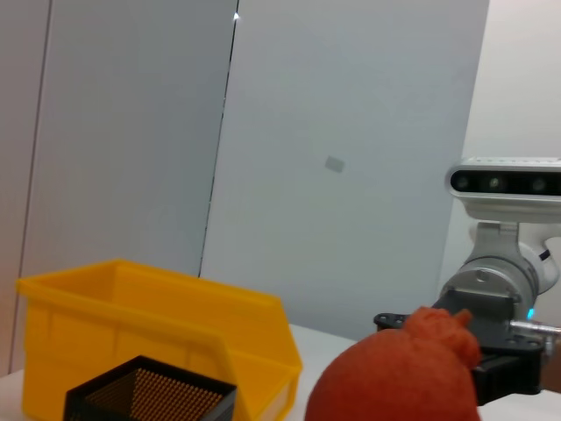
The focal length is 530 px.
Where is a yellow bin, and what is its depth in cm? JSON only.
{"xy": [98, 316], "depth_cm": 42.0}
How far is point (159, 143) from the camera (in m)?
0.724
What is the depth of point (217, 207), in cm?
91.4
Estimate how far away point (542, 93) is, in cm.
202.4
